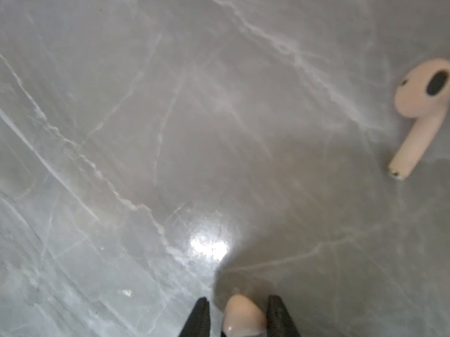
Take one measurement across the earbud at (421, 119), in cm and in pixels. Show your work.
True span ≈ 1.3 cm
Edges: (397, 110), (440, 126)
Span in pixels = √((440 - 397)² + (126 - 110)²) = 46 px
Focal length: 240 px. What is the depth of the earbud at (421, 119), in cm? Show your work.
Depth = focal length × true span / span in pixels = 240 × 1.3 / 46 = 6.8 cm
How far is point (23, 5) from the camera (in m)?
0.11
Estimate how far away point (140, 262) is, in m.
0.11
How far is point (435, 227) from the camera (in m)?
0.08
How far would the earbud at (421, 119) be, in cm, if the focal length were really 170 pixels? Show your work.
Depth = focal length × true span / span in pixels = 170 × 1.3 / 46 = 4.8 cm
